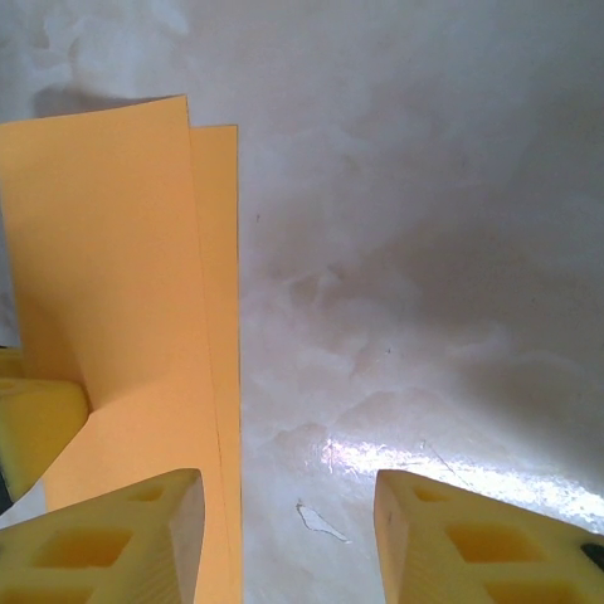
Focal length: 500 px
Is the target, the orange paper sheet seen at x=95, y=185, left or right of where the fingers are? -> left
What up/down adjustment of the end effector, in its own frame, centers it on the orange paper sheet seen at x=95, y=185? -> up by 3.7 centimeters
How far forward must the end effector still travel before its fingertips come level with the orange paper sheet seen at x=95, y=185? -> approx. 10.2 centimeters
